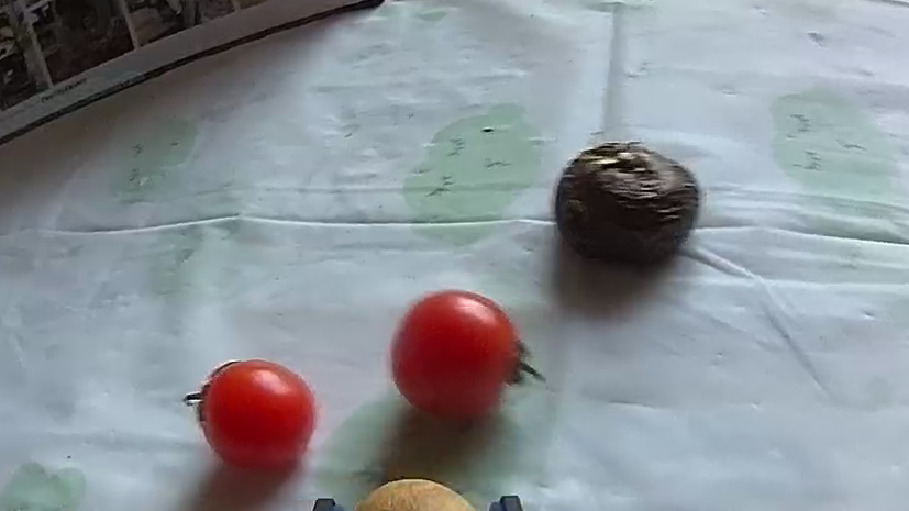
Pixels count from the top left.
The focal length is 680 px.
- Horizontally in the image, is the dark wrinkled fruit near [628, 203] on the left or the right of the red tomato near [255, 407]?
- Right.
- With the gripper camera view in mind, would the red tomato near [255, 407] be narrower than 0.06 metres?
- Yes.
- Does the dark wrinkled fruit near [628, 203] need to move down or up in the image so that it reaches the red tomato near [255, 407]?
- Down.
